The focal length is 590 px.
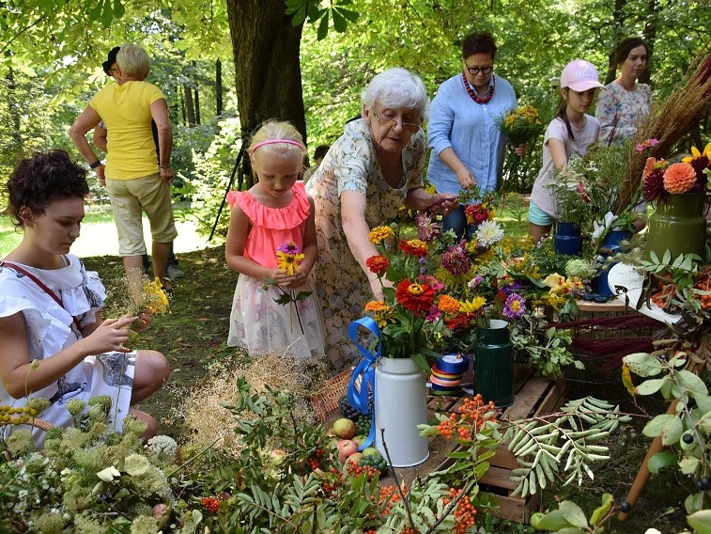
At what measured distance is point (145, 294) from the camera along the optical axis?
1.77 m

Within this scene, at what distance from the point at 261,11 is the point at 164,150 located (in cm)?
136

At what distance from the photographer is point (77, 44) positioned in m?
6.10

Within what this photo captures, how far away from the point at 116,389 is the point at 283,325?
82cm

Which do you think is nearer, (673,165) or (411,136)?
(673,165)

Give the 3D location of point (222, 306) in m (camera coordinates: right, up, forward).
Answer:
(-1.10, -0.33, 4.90)

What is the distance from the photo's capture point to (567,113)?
3446 millimetres

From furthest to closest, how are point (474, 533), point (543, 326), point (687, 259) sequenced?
point (543, 326)
point (687, 259)
point (474, 533)

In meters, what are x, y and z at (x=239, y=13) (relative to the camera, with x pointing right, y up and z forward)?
(-0.93, 2.04, 4.75)

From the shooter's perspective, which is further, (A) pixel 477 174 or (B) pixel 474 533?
(A) pixel 477 174

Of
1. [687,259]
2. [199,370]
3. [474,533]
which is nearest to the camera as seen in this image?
[474,533]

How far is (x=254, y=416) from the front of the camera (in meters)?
1.55

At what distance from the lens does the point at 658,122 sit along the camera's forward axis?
7.80 ft

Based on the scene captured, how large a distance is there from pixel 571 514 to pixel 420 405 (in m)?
0.79

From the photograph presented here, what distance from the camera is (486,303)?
2257 mm

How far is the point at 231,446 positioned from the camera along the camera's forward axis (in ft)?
5.19

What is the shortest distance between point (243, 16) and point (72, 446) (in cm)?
435

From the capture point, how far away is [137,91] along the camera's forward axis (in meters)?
4.42

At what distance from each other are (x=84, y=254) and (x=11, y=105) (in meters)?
10.2

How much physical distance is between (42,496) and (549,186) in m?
2.55

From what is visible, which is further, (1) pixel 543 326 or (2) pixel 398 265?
(1) pixel 543 326

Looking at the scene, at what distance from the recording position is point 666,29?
30.3 feet

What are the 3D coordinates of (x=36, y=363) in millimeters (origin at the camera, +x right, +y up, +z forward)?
(-693, -209, 1293)
